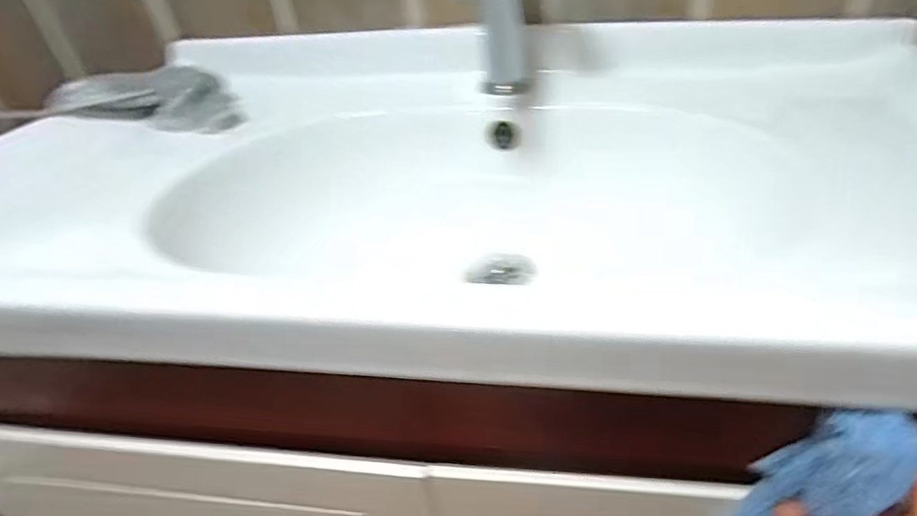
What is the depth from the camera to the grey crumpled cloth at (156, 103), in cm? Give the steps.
Edge pixels: (46, 102), (245, 117)
True span across the line of sight ≈ 18.8 cm
Span in the image = √((245 - 46)² + (117 - 102)²) = 200 px
Focal length ≈ 530 px
Distance = focal length × true span / span in the image = 530 × 18.8 / 200 = 49.8 cm
